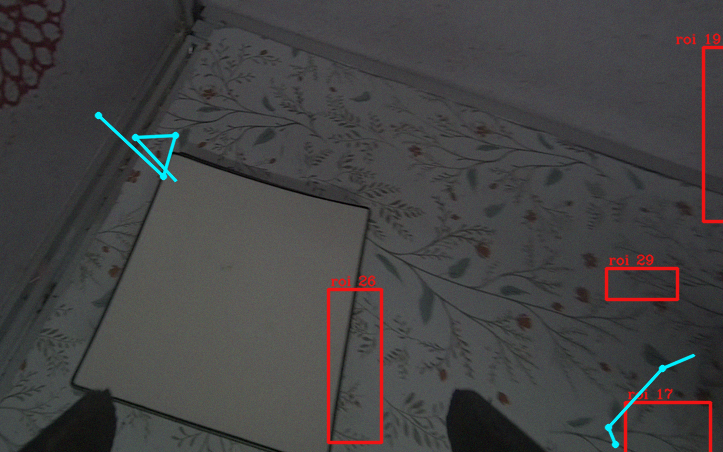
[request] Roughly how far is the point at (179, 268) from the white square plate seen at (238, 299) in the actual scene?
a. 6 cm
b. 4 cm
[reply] a
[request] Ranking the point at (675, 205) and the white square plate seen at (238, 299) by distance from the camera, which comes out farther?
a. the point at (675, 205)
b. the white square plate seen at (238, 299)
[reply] a
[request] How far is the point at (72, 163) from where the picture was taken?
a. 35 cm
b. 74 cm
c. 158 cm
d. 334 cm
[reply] a
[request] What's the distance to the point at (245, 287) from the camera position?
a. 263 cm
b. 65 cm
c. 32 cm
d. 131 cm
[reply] c
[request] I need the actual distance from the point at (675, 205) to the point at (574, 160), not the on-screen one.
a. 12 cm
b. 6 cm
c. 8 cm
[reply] a
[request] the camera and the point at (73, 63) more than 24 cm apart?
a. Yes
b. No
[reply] a
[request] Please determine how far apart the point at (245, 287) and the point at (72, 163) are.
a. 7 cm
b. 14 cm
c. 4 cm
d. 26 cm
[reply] d
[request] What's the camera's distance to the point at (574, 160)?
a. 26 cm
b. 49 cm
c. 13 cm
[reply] b
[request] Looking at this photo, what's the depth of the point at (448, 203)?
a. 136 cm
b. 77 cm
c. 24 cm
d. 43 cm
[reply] d
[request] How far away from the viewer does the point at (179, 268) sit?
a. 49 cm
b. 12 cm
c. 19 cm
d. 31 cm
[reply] d
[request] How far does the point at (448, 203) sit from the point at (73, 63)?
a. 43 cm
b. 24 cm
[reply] a
